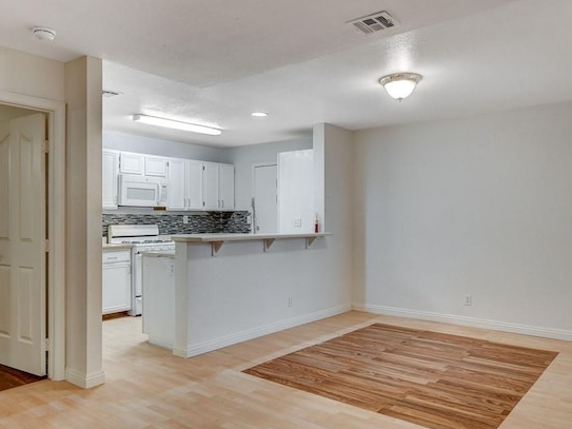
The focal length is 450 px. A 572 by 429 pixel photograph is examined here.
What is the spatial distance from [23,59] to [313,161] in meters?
3.53

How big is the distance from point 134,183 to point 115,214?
523 millimetres

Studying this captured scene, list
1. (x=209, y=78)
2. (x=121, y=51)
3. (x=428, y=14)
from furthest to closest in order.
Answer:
(x=209, y=78) > (x=121, y=51) > (x=428, y=14)

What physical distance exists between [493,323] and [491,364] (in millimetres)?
1347

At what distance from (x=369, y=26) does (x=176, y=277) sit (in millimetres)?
2675

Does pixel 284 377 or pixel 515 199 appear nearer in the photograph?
pixel 284 377

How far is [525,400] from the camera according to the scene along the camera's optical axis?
311cm

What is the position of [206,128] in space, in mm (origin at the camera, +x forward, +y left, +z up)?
(5962, 1050, 1145)

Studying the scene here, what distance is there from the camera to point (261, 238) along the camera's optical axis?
4.72 metres

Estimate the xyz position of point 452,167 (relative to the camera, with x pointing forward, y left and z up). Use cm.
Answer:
(543, -198, 56)

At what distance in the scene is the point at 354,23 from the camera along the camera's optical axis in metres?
2.65

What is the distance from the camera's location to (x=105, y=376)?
3.44 meters

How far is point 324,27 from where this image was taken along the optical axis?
8.88ft

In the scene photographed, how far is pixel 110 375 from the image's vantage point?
3486mm

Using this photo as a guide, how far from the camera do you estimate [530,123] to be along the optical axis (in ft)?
16.2

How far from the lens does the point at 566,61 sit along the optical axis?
3494mm

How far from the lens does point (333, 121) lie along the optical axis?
5.62 m

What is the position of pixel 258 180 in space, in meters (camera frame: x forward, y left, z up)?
(7.26, 0.44, 0.54)

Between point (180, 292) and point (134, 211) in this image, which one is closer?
point (180, 292)

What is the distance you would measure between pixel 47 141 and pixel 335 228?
361 cm

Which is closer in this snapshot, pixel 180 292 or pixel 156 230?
pixel 180 292

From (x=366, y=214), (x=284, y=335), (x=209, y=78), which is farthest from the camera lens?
(x=366, y=214)

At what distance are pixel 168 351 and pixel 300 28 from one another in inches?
120
